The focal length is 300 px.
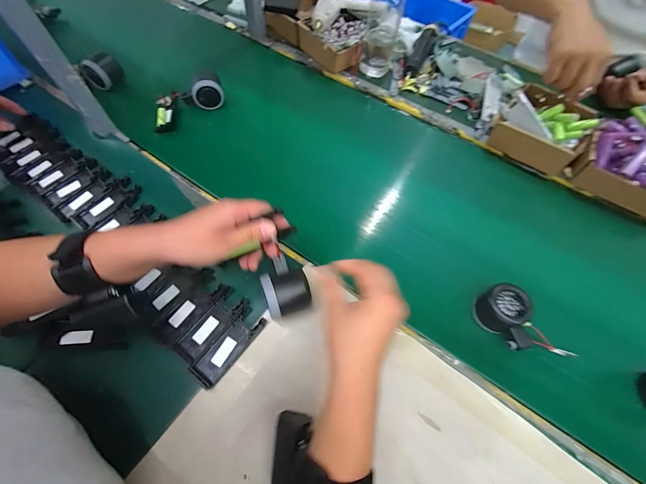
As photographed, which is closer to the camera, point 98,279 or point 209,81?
point 98,279

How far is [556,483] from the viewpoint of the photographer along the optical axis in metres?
0.32

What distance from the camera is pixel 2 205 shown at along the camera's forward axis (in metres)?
0.47

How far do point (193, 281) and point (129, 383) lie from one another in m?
0.14

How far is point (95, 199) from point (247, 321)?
338 millimetres

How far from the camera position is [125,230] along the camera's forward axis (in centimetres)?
29.4

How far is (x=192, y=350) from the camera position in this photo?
1.229ft

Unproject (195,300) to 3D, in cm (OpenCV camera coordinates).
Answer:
(-17.6, 8.1, 40.9)

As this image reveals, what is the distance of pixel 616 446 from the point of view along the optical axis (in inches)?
14.27

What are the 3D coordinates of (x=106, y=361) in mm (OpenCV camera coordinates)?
(-272, 151, 370)

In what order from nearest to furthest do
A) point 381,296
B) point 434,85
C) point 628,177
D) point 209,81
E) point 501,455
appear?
point 381,296, point 501,455, point 628,177, point 209,81, point 434,85

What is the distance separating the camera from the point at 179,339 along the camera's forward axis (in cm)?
38.0

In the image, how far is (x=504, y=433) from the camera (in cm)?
34.2

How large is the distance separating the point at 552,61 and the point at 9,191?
957mm

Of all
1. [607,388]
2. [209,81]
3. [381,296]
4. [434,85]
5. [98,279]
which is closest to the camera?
[381,296]

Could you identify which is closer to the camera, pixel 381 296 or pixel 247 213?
pixel 381 296

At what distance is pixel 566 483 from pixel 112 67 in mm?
1015

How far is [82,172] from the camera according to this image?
51.0 centimetres

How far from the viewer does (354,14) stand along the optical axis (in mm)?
687

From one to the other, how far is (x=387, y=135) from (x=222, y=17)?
22.70 inches

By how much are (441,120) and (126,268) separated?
0.62m

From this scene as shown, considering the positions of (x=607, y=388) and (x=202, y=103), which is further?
(x=202, y=103)

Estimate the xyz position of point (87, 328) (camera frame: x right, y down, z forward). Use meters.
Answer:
(-0.307, 0.114, 0.385)
